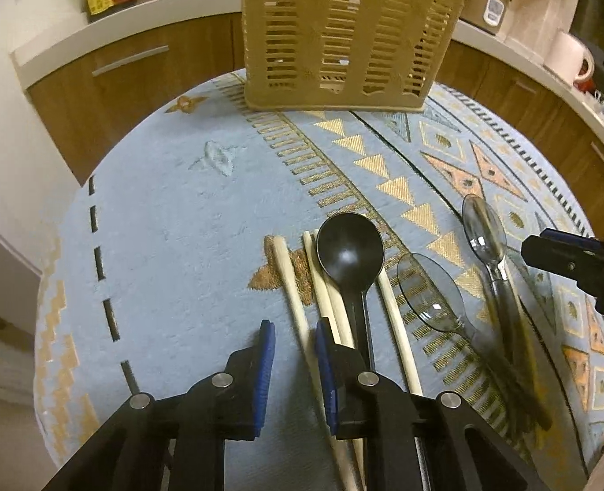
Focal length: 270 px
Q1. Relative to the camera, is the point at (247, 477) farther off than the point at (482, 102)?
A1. No.

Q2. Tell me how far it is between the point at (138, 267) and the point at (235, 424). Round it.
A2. 12 centimetres.

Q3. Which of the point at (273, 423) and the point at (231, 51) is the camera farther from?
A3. The point at (231, 51).

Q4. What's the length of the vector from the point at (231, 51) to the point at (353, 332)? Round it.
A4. 46 centimetres.

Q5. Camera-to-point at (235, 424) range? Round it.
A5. 6 centimetres.

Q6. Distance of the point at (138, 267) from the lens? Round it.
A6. 14 centimetres.

